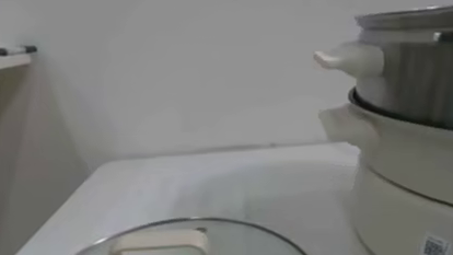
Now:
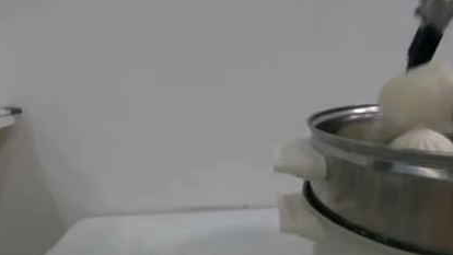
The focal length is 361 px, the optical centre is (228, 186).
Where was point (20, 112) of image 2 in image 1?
[35, 50]
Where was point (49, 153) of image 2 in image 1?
[68, 94]
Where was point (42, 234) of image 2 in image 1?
[66, 180]
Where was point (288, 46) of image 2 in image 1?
out of view
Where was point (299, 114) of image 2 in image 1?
[330, 41]
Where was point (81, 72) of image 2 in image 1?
[96, 3]
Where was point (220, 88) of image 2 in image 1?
[245, 14]
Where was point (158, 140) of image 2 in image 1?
[180, 76]
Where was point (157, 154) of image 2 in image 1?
[179, 91]
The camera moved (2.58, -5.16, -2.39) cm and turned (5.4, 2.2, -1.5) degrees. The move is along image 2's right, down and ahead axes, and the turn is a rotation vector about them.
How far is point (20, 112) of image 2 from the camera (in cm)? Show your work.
In image 1: (35, 50)
Lens distortion: small
Corrected for the turn = (35, 50) rotated by (-5.4, -2.2, 1.5) degrees = (26, 80)
Parallax in y = 80 - 112 = -32 px
Pixels from centre = 80 - 186 = -106 px
Depth = (focal length * move down - pixels from centre * move ahead) / parallax = (361 * (-5.16) - (-106) * (-2.39)) / (-32) = (-1862.76 - 253.34) / (-32) = -2116.1 / (-32) = 66.1 cm
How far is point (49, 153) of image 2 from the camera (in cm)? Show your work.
In image 1: (68, 94)
Lens distortion: small
Corrected for the turn = (68, 94) rotated by (-5.4, -2.2, 1.5) degrees = (57, 124)
Parallax in y = 124 - 153 = -29 px
Pixels from centre = 124 - 186 = -62 px
Depth = (focal length * move down - pixels from centre * move ahead) / parallax = (361 * (-5.16) - (-62) * (-2.39)) / (-29) = (-1862.76 - 148.18) / (-29) = -2010.94 / (-29) = 69.3 cm
